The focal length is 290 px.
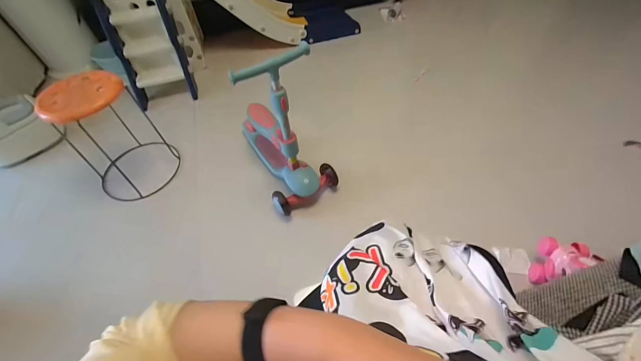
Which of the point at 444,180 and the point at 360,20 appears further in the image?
the point at 360,20

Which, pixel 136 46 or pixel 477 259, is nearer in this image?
pixel 477 259

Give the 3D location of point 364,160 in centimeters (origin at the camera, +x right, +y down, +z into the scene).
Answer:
(18.3, -8.5, 121.1)

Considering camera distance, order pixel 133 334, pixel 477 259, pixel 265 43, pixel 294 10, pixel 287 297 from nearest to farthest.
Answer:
pixel 133 334 < pixel 477 259 < pixel 287 297 < pixel 265 43 < pixel 294 10

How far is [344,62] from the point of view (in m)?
1.131

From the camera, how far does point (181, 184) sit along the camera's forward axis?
129.1 cm

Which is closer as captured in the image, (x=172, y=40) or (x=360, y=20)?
(x=172, y=40)

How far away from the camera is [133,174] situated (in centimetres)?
115.0

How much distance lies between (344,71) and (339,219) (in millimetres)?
591

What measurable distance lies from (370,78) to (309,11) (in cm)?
116.9

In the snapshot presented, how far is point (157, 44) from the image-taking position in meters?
1.581

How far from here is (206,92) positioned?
5.446ft

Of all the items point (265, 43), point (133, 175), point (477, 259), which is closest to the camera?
point (477, 259)

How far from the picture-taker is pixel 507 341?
362 mm

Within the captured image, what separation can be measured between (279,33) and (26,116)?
4.246ft

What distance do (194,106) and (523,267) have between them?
1571 mm

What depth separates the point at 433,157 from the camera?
117.1 centimetres

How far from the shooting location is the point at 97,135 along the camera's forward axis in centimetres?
99.0

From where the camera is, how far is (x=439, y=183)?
115.6 centimetres

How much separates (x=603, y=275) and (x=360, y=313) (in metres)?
0.504

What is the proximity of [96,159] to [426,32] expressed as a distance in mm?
2059

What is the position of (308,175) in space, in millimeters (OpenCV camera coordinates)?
(-45, -21, 1133)

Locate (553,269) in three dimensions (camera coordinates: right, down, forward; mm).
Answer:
(694, 264, 860)
